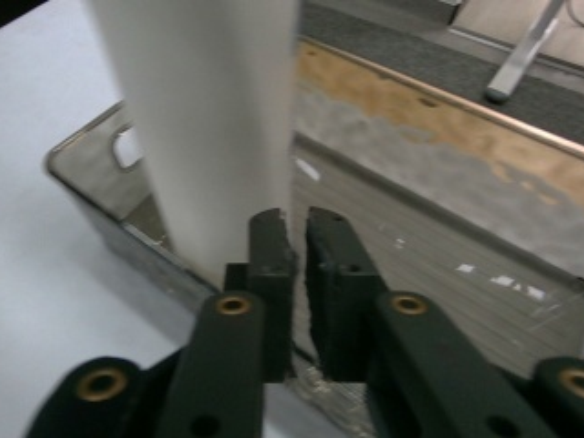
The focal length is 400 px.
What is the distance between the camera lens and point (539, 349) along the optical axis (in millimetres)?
219

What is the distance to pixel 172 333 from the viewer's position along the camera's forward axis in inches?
8.35

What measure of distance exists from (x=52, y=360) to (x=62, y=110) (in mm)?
198

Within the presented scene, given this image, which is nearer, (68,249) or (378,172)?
(68,249)

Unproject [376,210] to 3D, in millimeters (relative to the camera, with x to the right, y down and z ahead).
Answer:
(54, -5, 260)

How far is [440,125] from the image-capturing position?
0.22 meters

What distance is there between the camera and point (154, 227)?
0.24 meters

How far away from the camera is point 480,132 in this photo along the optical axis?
213mm

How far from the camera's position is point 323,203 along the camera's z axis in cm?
26.2

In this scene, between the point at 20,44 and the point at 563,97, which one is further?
the point at 563,97

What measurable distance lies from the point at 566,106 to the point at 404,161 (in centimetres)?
129.9

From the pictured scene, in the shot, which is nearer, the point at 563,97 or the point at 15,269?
the point at 15,269

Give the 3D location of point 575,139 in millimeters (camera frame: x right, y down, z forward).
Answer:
(809, -228, 1197)

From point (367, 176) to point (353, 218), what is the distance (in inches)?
1.42

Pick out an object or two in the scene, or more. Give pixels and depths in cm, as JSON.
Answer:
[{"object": "grey tray", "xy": [458, 238], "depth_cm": 25.2}]

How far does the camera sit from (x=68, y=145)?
0.18 metres

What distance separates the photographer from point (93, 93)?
312 millimetres

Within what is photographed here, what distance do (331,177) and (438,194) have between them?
0.226ft
